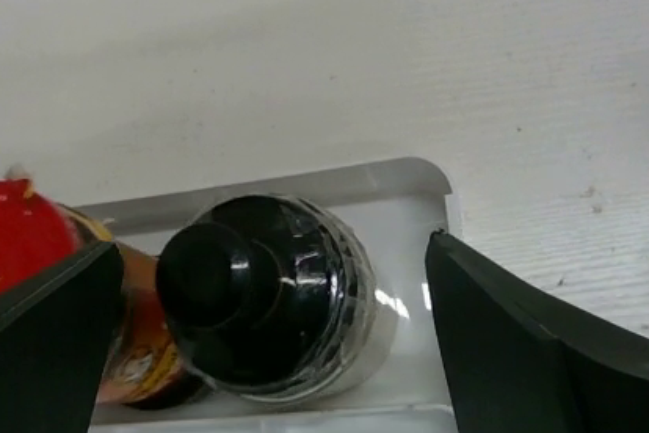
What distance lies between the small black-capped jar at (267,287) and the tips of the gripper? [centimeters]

approx 1.1 cm

